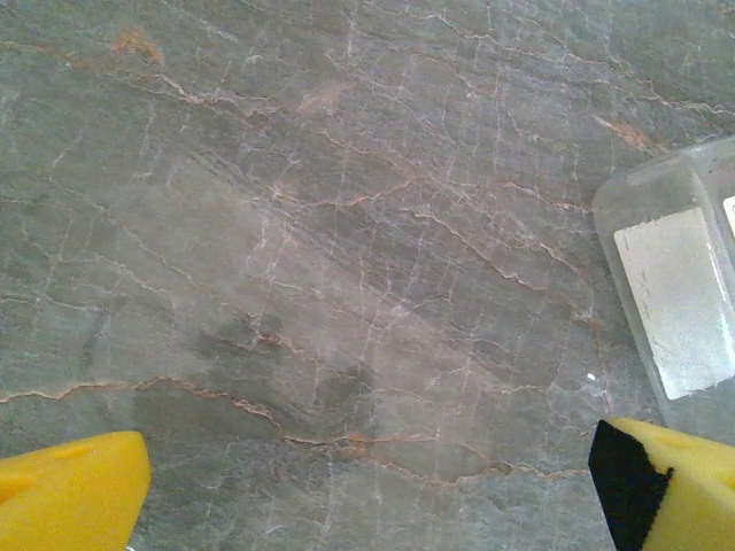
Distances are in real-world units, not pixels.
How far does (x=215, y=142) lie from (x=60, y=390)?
106 millimetres

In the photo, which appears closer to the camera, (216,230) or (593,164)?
(216,230)

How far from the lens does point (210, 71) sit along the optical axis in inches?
7.22

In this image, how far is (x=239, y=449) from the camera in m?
0.166

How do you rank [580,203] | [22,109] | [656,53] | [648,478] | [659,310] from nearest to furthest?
1. [648,478]
2. [22,109]
3. [659,310]
4. [580,203]
5. [656,53]

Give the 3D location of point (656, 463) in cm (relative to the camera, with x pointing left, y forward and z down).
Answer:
(-4.6, 7.0, 2.9)

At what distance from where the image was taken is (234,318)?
0.565 ft

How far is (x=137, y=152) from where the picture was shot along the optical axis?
0.172 metres

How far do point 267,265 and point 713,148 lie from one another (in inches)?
7.24

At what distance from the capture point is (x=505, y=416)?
0.638 feet

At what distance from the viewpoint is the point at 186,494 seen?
0.159m

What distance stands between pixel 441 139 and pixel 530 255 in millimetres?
67

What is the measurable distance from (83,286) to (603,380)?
0.223 m

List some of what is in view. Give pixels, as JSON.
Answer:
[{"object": "clear bottle", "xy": [678, 299]}]

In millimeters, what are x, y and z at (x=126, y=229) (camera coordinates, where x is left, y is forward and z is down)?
(87, 167, -18)

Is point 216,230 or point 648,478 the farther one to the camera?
point 216,230

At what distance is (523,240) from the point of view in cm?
20.9

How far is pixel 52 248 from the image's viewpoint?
16.0 centimetres
